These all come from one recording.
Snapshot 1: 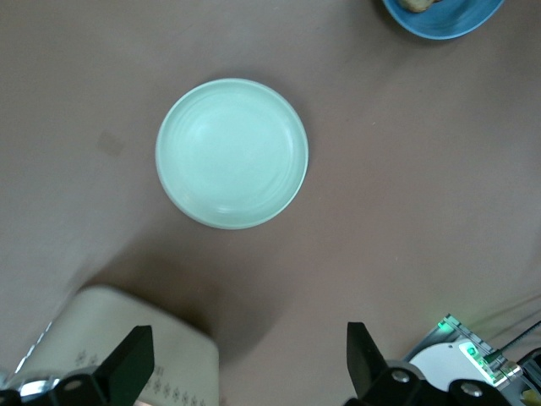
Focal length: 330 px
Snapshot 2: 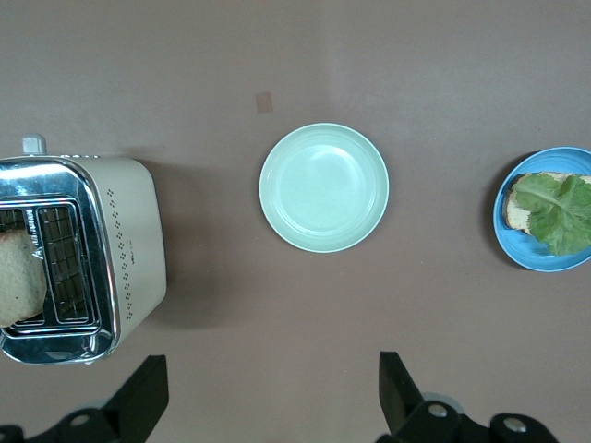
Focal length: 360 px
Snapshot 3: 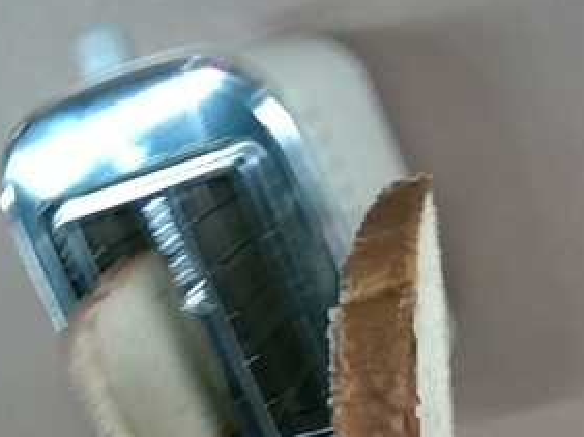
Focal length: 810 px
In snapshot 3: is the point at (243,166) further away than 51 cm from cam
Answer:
no
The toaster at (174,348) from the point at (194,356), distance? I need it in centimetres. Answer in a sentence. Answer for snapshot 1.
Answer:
The toaster at (174,348) and the point at (194,356) sit about 3.4 cm from each other.
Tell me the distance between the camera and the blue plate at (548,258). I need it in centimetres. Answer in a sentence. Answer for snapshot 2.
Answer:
The blue plate at (548,258) appears at a camera distance of 58.3 cm.
